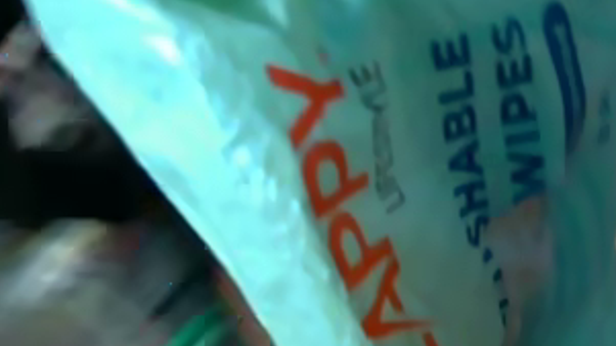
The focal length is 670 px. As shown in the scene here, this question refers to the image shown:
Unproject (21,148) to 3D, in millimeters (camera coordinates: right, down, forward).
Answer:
(-165, -15, 412)

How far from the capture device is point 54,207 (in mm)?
442

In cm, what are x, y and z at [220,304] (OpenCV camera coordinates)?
(-5.4, 8.3, 43.8)

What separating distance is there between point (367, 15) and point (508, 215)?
27mm

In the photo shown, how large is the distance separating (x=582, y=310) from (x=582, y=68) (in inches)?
1.36

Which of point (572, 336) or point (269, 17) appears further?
point (572, 336)

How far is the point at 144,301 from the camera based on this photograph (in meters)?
0.47

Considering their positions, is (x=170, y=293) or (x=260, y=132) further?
(x=170, y=293)

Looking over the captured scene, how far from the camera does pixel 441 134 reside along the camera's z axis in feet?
0.21

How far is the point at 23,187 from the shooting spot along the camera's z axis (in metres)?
0.42

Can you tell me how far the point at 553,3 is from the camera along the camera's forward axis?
7.2 centimetres

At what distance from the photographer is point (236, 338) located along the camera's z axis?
0.43 meters

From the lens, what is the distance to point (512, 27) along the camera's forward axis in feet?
0.23

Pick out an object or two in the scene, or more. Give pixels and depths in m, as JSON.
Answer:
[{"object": "pack", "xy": [404, 140], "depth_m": 0.063}]

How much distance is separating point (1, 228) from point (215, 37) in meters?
0.41

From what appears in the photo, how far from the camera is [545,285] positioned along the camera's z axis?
0.08m

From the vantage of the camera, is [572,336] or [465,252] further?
[572,336]
